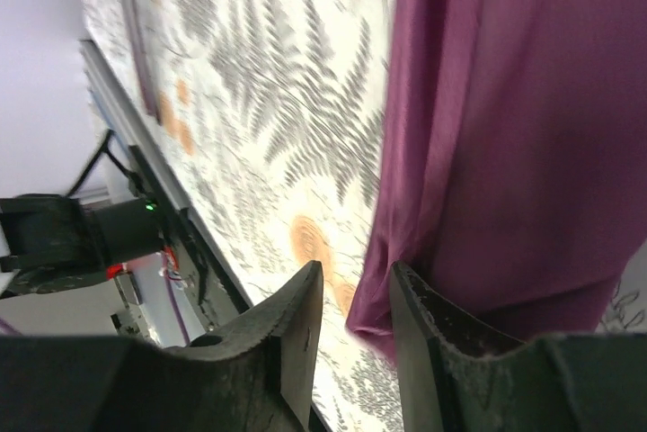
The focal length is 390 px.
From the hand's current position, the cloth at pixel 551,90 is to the right.
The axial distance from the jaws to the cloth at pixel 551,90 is 0.006 metres.
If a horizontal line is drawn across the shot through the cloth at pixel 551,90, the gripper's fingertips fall below it.
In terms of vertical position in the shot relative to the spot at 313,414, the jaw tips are further up.
